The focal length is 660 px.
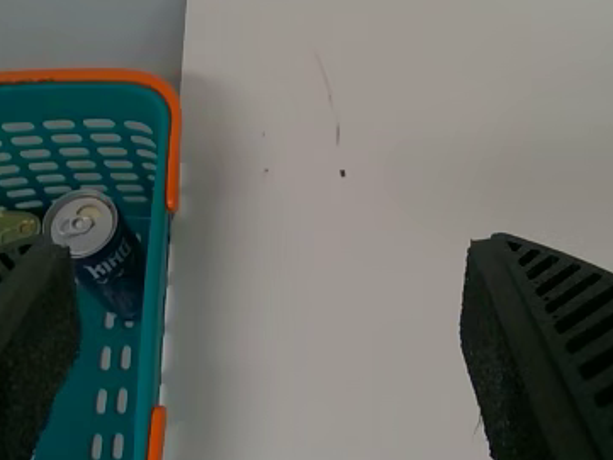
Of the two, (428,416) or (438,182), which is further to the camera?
(438,182)

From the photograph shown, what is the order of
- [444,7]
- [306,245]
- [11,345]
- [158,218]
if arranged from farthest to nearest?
[444,7], [306,245], [158,218], [11,345]

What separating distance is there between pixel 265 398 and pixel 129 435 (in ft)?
0.616

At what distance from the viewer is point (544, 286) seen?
10.2 centimetres

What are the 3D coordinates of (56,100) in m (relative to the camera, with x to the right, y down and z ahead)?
(-0.194, -0.101, 0.511)

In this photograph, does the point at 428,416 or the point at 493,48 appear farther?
the point at 493,48

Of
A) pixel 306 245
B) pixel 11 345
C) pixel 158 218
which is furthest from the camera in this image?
pixel 306 245

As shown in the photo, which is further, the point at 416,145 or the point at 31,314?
the point at 416,145

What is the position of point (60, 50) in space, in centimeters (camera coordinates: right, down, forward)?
(-25.7, -18.8, 68.3)

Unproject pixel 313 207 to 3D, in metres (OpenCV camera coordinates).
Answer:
(0.005, -0.017, 0.490)

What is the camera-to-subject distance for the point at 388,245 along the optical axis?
1.560ft

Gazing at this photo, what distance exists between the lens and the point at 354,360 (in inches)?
17.48

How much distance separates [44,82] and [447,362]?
358mm

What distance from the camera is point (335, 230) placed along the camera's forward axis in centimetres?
48.2

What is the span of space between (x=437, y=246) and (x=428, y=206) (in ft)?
0.107

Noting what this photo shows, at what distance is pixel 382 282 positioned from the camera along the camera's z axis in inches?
18.30

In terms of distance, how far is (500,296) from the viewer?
102 millimetres

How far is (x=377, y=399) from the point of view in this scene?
0.434 meters

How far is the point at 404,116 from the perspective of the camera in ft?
1.700

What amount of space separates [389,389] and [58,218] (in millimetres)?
263

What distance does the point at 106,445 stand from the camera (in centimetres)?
56.3

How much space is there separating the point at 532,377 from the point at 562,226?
42.0cm

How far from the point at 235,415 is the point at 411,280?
149mm
